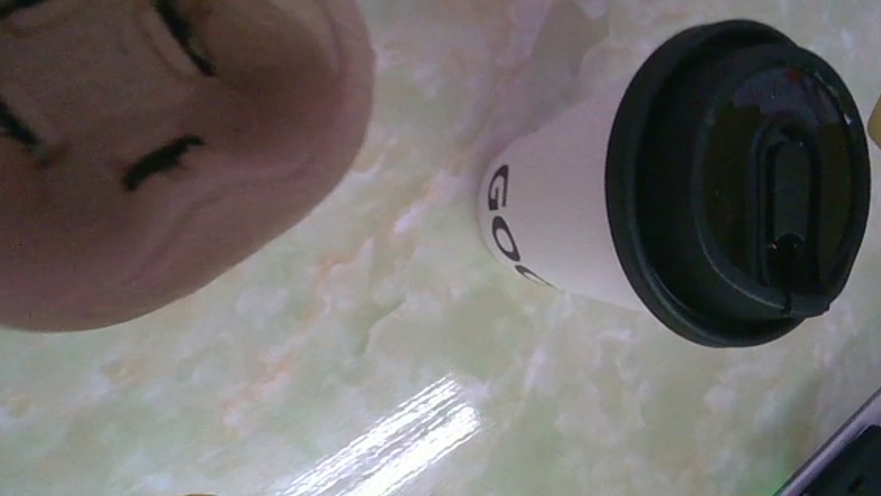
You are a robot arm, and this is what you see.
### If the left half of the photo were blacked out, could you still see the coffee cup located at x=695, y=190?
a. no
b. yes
b

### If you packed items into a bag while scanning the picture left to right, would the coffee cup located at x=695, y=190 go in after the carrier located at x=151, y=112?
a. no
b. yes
b

